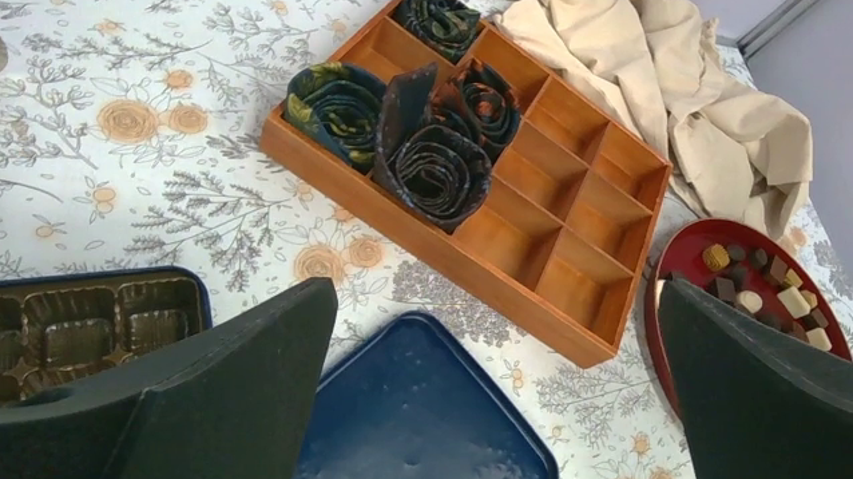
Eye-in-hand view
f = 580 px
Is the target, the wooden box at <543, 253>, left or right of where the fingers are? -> Right.
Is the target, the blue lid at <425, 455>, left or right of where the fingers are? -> Left.
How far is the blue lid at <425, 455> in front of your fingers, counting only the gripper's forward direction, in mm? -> 54 mm.
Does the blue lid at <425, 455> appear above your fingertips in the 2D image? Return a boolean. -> False.
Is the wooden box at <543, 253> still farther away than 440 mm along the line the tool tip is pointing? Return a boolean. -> False
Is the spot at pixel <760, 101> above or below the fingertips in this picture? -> Above.
